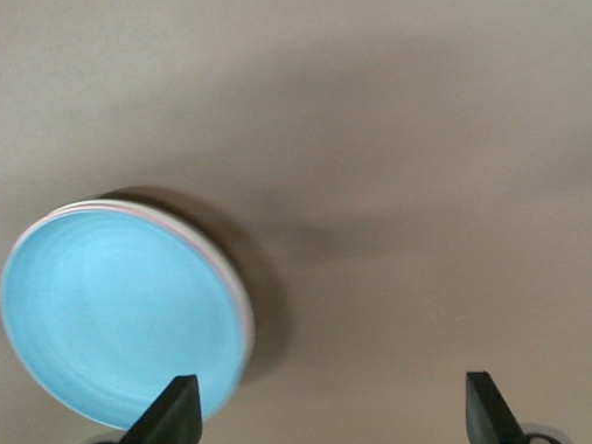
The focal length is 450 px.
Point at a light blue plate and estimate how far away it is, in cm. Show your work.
Pixel: (117, 306)
Opposite edges: (10, 256), (237, 381)
Apparent size = √((237 - 10)² + (381 - 256)²) = 259 px
True size ≈ 19.1 cm
Depth = focal length · true size / apparent size = 450 · 19.1 / 259 = 33.2 cm
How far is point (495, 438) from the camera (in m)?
0.113
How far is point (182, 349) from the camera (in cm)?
36.6
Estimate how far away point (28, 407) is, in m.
0.427
